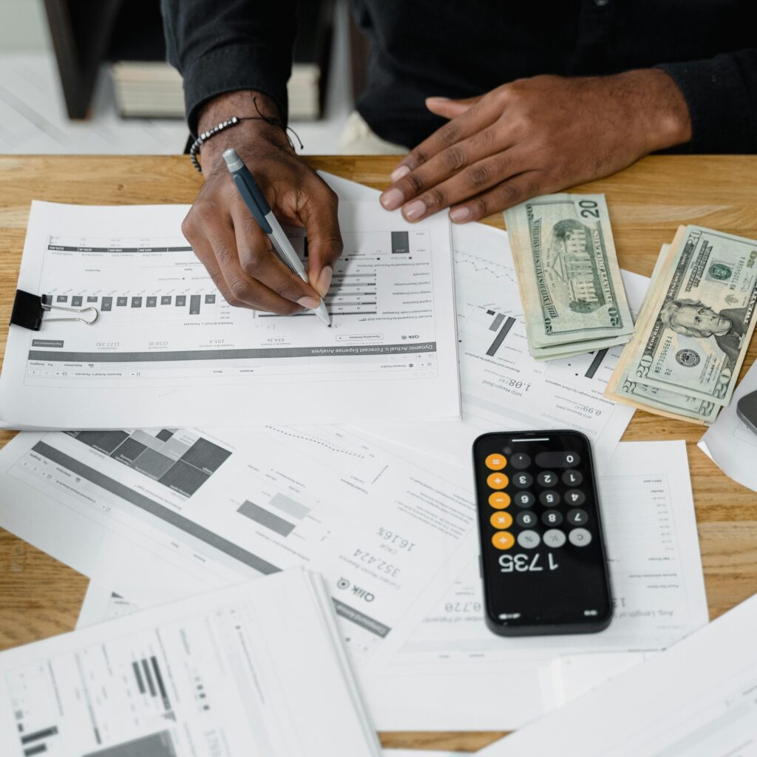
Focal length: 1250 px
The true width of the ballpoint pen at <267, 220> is 1.2 centimeters.
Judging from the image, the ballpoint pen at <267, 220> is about 14.0 centimeters long.
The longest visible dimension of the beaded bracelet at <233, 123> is 8.0 centimeters.
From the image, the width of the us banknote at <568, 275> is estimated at 7.2 centimeters.
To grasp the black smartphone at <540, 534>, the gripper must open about 7.5 centimeters.
